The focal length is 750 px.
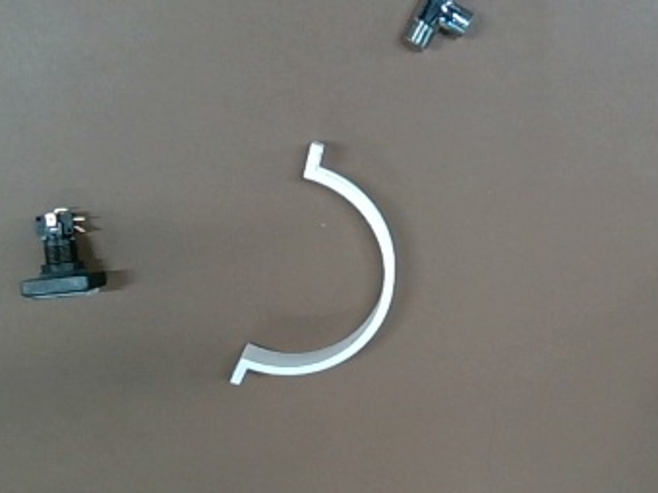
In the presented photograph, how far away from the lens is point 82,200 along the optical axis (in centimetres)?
58.4

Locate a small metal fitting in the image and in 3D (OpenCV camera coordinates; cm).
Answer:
(442, 6), at (7.9, -16.6, 51.2)

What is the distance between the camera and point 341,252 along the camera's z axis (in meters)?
0.574

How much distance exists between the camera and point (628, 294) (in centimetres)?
56.2

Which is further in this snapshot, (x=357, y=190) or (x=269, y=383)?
(x=269, y=383)

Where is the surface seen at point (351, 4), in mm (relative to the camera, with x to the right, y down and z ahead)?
(16, -172, 532)

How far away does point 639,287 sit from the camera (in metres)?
0.559

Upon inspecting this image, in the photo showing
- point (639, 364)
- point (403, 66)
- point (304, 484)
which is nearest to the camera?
point (403, 66)

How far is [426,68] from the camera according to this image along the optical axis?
538 millimetres

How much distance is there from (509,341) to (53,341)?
1.173 feet

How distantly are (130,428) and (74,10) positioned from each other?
323 millimetres

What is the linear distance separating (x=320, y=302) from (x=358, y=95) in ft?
0.526

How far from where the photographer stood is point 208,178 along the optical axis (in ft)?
1.873

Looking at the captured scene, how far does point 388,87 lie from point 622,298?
0.795ft

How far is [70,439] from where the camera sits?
630 mm

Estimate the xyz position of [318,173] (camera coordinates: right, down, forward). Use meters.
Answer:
(-0.007, -0.053, 0.548)

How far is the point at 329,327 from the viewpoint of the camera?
0.589 m
